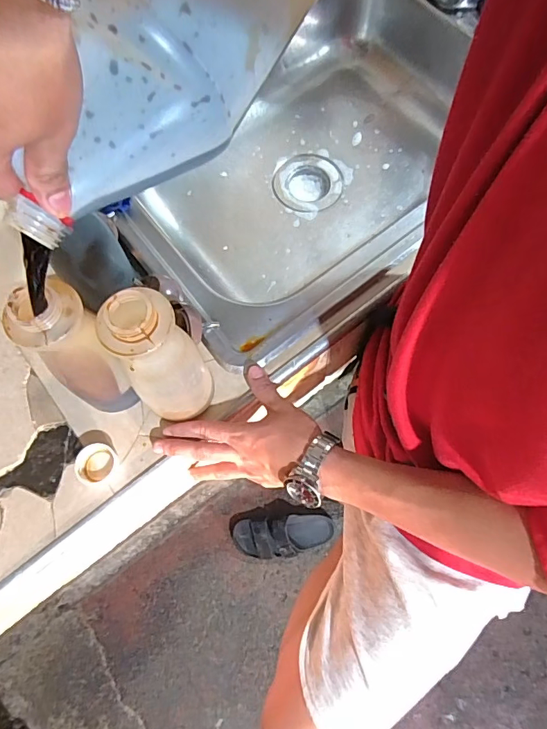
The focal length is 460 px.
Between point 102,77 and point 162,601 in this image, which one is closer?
point 102,77

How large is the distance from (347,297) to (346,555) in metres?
0.30

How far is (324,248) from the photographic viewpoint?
0.72 metres

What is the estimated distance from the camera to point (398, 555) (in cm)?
46.9

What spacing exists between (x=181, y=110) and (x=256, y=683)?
1.29 meters

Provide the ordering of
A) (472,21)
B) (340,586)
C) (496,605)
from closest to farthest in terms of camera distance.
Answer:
(496,605) < (340,586) < (472,21)

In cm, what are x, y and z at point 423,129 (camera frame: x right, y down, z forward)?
(25.2, -39.6, 77.2)

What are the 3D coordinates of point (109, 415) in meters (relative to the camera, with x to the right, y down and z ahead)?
(-0.178, 0.055, 0.497)

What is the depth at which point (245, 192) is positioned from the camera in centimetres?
74.5

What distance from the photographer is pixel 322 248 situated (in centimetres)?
71.6

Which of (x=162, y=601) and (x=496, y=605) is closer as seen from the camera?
(x=496, y=605)

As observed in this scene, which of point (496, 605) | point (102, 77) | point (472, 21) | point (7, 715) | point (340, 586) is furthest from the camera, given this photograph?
point (7, 715)

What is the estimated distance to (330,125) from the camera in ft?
2.59

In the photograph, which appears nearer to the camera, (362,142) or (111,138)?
(111,138)

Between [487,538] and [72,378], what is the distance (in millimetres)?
372

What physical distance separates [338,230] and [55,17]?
22.60 inches

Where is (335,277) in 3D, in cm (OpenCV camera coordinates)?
(7.4, -10.3, 54.5)

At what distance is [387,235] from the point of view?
22.09 inches

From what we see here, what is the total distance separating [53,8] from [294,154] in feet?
2.08

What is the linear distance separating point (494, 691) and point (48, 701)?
1.09 m

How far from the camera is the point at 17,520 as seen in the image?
46.2 cm

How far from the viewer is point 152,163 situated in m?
0.29

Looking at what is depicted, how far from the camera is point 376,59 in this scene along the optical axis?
780 mm
